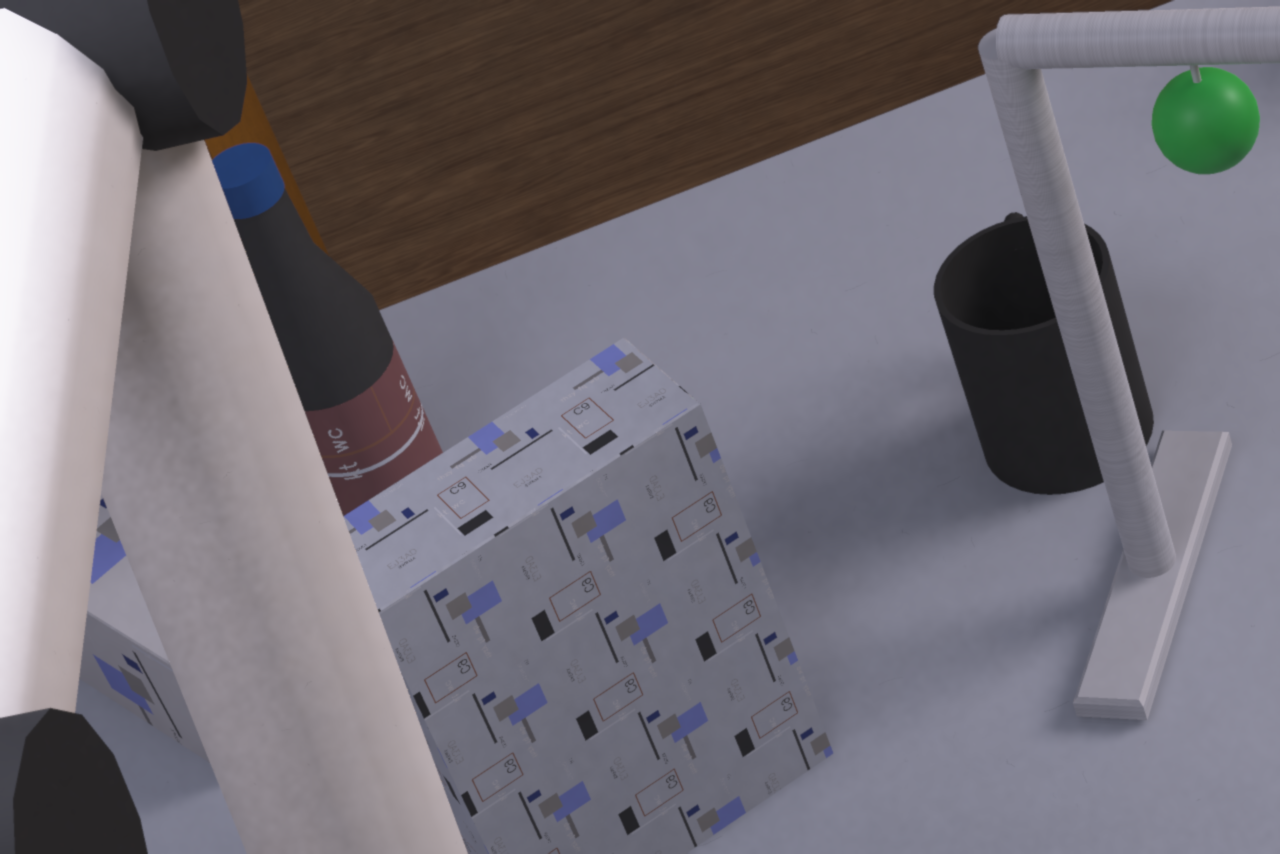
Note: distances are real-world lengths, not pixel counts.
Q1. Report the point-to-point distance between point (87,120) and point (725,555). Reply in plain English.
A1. Taking depth into account, point (87,120) and point (725,555) are 0.47 m apart.

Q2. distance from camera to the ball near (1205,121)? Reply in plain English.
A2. From the viewpoint of this photo, the ball near (1205,121) is 1.36 m away.

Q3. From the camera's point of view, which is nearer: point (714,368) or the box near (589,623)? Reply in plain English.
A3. Looking at point (714,368) and the box near (589,623), the camera sits closer to the box near (589,623).

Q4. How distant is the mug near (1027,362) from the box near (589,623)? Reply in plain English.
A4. Going straight from the box near (589,623) to the mug near (1027,362) covers 0.25 m.

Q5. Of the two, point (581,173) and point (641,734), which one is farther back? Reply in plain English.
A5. Between point (581,173) and point (641,734), the more distant from the lens is point (581,173).

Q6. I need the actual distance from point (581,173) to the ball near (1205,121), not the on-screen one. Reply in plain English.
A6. A string stretched from point (581,173) to the ball near (1205,121) would measure 2.05 m.

